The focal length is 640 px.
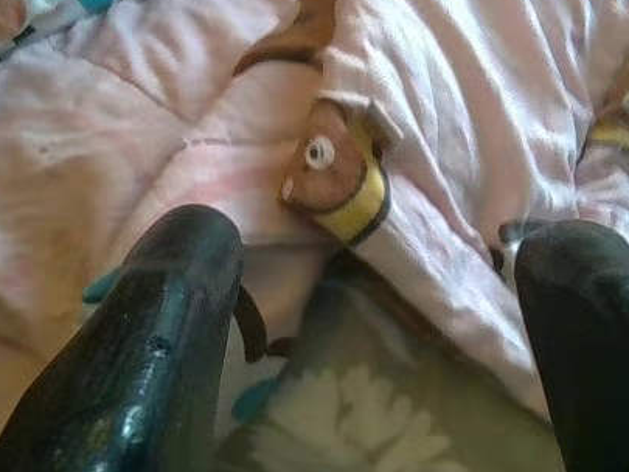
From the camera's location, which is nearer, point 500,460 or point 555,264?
point 555,264

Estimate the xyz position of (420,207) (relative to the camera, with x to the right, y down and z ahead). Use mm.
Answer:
(45, -12, 265)

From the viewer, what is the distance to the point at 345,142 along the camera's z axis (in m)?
0.253

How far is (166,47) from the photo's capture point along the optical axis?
1.342 ft

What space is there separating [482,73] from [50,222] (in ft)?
0.762

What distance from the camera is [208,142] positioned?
276 millimetres

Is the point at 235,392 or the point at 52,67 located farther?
the point at 52,67

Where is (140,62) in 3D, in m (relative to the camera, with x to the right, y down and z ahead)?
(-0.110, -0.110, 0.396)

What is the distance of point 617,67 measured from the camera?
0.363 metres

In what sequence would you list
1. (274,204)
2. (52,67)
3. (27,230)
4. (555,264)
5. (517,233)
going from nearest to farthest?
(555,264) → (274,204) → (517,233) → (27,230) → (52,67)

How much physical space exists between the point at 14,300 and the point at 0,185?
0.212 feet

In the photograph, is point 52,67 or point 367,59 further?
point 52,67

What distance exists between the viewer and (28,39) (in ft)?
1.317

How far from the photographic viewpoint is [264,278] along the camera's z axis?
26.1 cm

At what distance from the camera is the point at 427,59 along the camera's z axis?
0.295 metres

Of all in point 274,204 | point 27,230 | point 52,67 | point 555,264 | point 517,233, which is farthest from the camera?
point 52,67

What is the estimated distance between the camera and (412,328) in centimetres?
29.9

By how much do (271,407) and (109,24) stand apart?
0.934ft

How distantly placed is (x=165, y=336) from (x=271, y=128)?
23.5 centimetres

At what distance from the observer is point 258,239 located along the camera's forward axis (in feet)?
0.825

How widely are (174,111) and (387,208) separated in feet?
0.563

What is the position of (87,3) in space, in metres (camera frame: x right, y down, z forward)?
(-0.156, -0.160, 0.428)

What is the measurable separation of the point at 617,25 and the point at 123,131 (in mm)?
300
